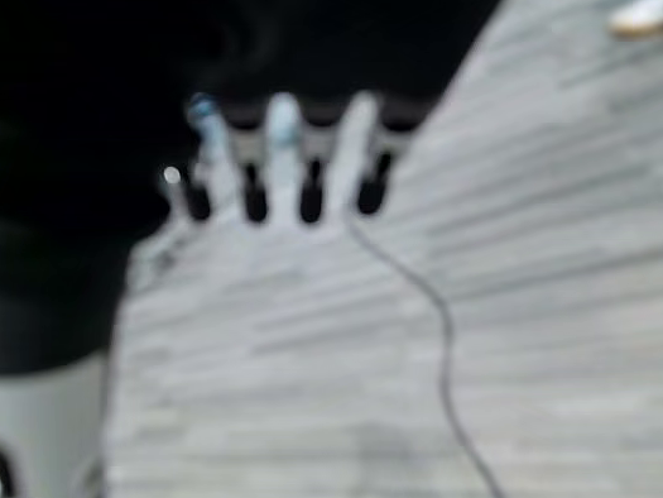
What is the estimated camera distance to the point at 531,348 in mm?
642

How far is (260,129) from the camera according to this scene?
145 mm

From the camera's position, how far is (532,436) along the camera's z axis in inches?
22.84

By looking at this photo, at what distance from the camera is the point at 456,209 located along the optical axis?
84.3 cm

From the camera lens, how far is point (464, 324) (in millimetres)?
712

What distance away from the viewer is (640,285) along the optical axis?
0.62 metres

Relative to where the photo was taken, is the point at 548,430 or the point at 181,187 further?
the point at 548,430

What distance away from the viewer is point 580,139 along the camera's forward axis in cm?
78.9

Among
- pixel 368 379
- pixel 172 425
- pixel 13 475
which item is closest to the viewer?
pixel 13 475

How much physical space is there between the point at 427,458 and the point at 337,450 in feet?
0.53

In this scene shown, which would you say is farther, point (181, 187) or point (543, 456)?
point (543, 456)

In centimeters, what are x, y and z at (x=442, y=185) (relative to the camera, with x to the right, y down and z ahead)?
(23.2, -13.3, 89.2)

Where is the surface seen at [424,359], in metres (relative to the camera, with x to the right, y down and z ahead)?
(0.164, 0.196, 0.712)

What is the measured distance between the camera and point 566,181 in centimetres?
75.9

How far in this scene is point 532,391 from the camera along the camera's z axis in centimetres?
61.0

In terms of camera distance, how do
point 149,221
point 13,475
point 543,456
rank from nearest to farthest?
point 149,221 → point 13,475 → point 543,456

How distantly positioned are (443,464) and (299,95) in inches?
25.76

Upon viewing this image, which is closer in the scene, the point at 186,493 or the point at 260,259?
the point at 186,493

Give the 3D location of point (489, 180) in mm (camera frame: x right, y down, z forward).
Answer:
(308, -133, 841)

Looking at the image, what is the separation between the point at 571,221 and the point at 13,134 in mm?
790

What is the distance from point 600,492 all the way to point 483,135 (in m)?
0.67

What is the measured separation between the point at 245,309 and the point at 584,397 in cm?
71.6

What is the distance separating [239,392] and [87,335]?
2.806 ft
